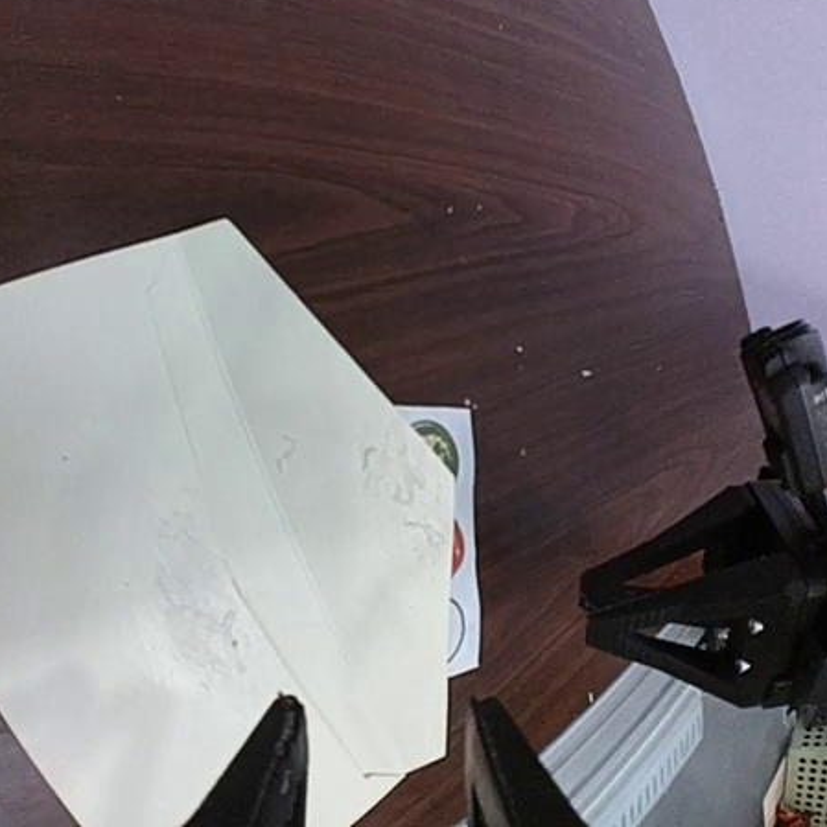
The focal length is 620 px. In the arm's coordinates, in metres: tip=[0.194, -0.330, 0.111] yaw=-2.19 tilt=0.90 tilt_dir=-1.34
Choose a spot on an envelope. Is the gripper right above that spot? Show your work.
Envelope: pixel (170, 514)
Where the gripper would land: (167, 629)
Error right in the image ≈ 0.000 m
Error up in the image ≈ 0.036 m
Image right, in the arm's axes = (cos(yaw), sin(yaw)) = (cos(-2.19), sin(-2.19)) = (-0.580, -0.814)
Image up, in the arm's axes = (-sin(yaw), cos(yaw)) = (0.814, -0.580)
Move = error right × image right + error up × image up = 0.000 × (-0.580, -0.814) + 0.036 × (0.814, -0.580) = (0.029, -0.021) m
Goal = tip + move = (0.194, -0.330) + (0.029, -0.021) = (0.223, -0.351) m
Length of the move = √(0.029² + (-0.021)²) = 0.036 m
Lined up (within 0.02 m)? 0.036 ≥ 0.02, so no
